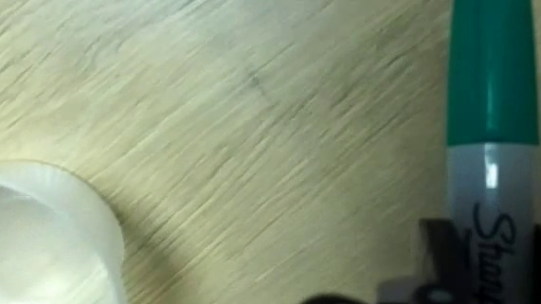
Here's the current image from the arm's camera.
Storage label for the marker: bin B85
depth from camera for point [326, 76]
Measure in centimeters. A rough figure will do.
33 cm.
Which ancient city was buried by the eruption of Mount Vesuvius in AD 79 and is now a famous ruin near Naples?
Pompeii
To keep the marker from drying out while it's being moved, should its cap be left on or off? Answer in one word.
On
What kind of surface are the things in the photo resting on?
They are on a light surface with a wood-grain pattern.
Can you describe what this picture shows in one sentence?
A Sharpie marker with a green cap and a round, whitish translucent object are seen up close on a pale wood-grain surface, with dark gripper parts at the bottom edge.
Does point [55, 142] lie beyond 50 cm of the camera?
No.
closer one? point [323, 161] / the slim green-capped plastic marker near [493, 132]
The slim green-capped plastic marker near [493, 132].
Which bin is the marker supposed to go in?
Bin B85
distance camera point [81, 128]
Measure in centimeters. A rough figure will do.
33 cm.
